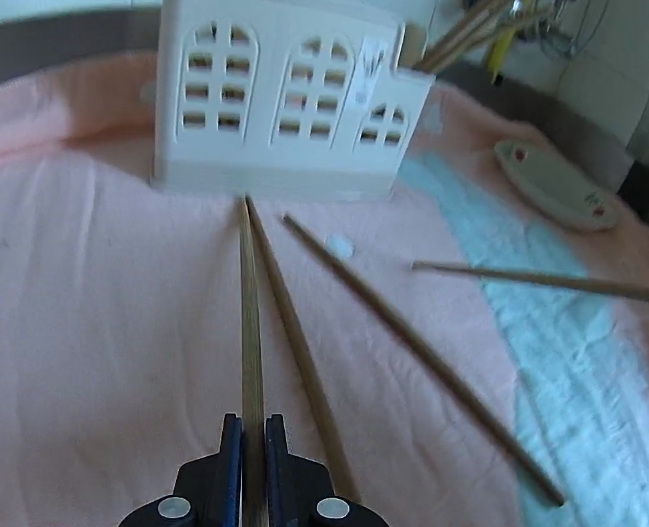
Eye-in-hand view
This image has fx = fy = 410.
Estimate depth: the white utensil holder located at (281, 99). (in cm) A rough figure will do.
25 cm
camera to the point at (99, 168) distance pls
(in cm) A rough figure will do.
27 cm
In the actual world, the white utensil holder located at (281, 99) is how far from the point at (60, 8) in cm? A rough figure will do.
22 cm
